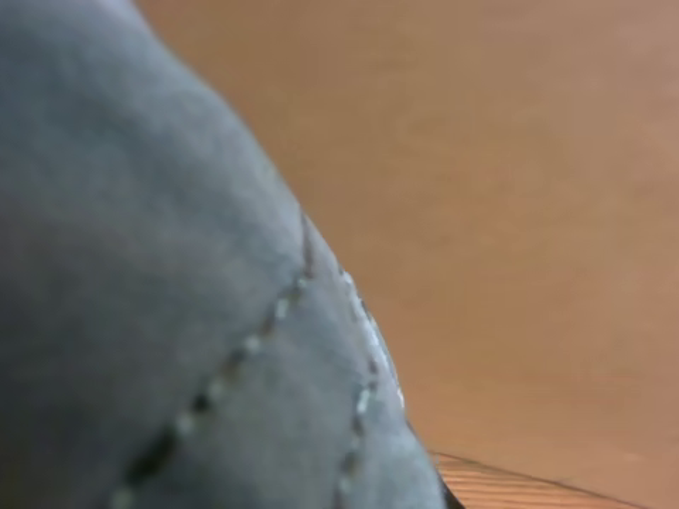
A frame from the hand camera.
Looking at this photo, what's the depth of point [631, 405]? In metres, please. About 0.407 m
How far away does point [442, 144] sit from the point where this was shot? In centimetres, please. About 21.6 cm
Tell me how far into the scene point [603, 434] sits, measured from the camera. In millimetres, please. About 453 mm
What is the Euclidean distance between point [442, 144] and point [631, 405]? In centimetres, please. About 34.5 cm
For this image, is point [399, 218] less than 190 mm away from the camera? No
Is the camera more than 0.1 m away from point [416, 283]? Yes
